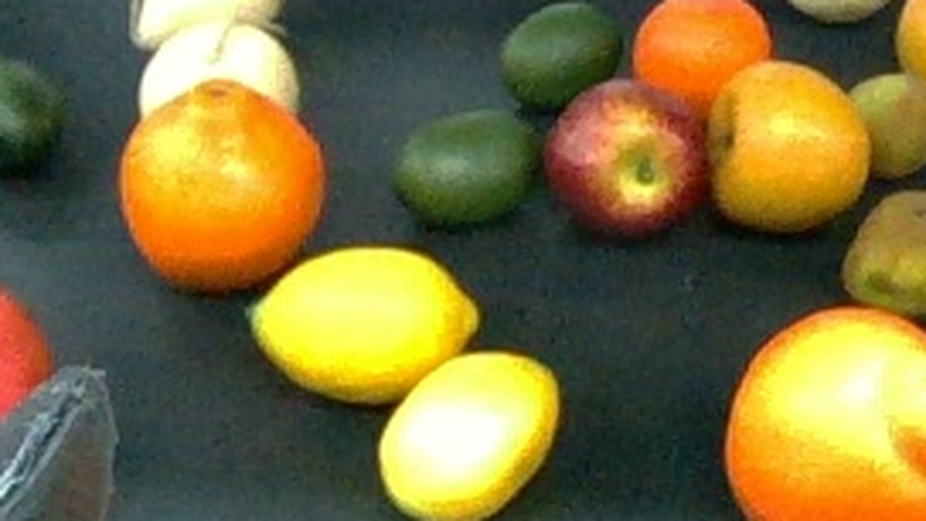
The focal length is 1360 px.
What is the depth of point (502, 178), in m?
0.704
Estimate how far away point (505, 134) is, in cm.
72.0
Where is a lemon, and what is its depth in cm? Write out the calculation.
Position in the image: (474, 437)
Endpoints: (409, 515), (530, 359)
Apparent size = √((530 − 409)² + (515 − 359)²) = 197 px
Physical size ≈ 8.2 cm
Depth = focal length × physical size ÷ apparent size = 1360 × 8.2 ÷ 197 = 56.6 cm
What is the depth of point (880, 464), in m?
0.484
